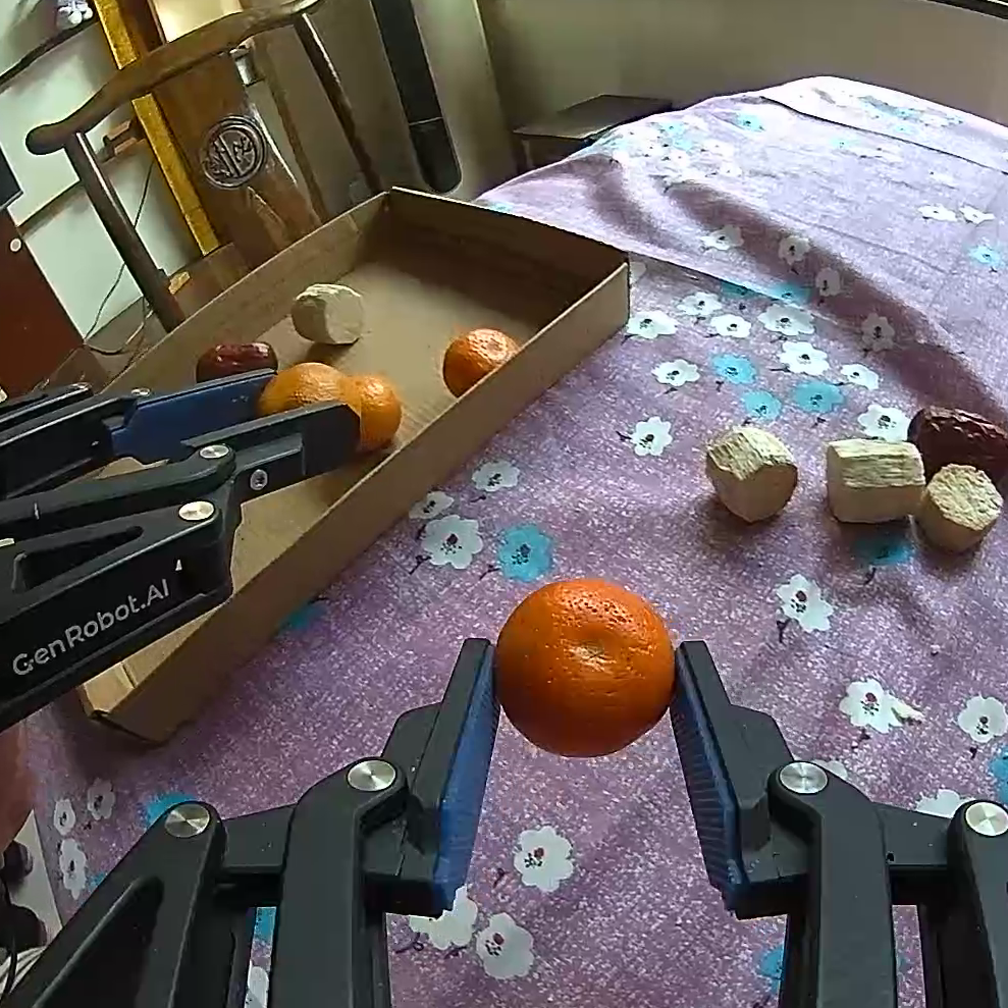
[request] Where should a highlight box go to cover the pale block near [873, 478], right or left?
[reply] Right
[request] Is the pale block near [873, 478] closer to the right or left edge of the photo?
[reply] Right
[request] If the robot turns its camera a little to the left, does the cloth near [845, 258] move toward the middle of the view?
[reply] No
[request] With equal real widths, which would appear wider in the image: the small orange near [585, 653] or the pale block near [873, 478]?
[reply] The small orange
